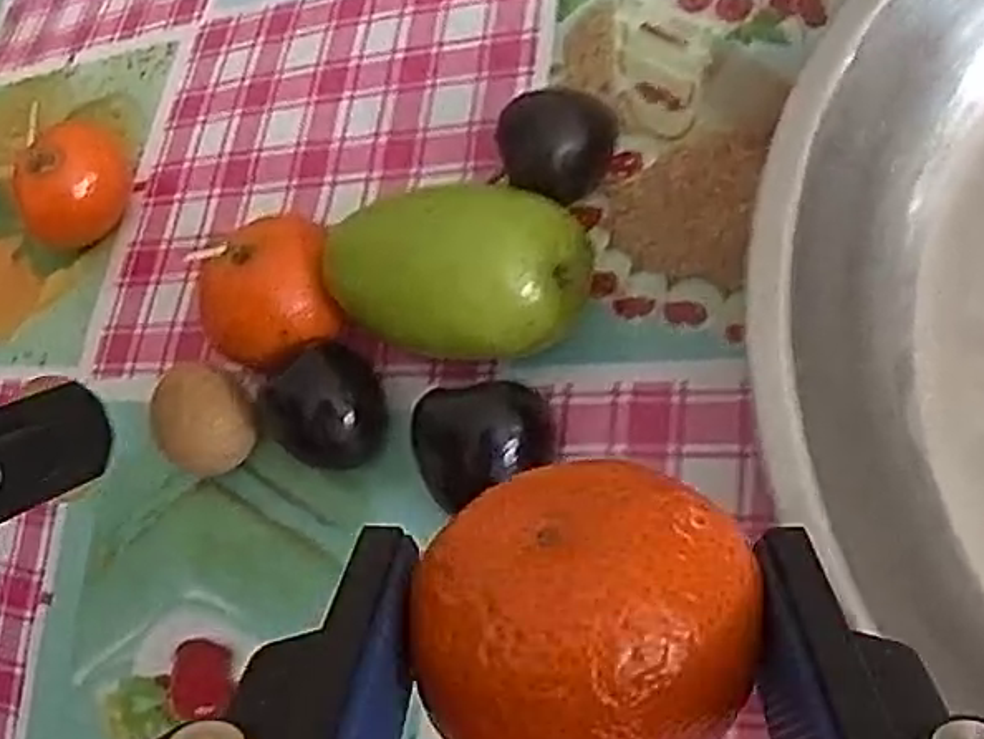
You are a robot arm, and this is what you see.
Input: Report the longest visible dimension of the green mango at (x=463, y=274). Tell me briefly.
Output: Looks like 5.6 centimeters.
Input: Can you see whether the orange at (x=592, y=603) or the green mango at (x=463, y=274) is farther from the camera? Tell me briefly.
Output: The green mango, by depth.
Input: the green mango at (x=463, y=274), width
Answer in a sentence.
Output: I'd put it at 3.4 centimeters.
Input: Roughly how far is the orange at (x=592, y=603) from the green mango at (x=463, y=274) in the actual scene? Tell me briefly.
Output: About 10.8 centimeters, straight-line.
